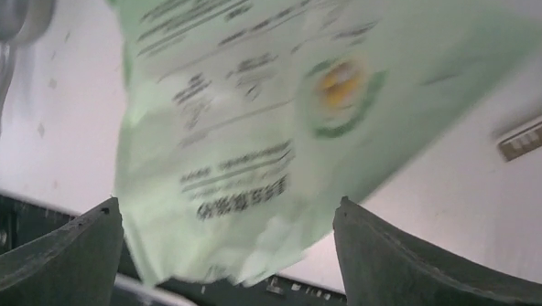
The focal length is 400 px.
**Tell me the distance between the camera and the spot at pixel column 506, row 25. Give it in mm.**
Roughly 259 mm from the viewpoint.

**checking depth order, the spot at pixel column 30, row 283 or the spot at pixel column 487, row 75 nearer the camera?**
The closer one is the spot at pixel column 30, row 283.

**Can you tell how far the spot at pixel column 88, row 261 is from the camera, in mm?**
About 102 mm from the camera.

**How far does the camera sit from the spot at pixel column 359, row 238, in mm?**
118 mm.

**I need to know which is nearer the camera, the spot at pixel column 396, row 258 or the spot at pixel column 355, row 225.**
The spot at pixel column 396, row 258, I think.

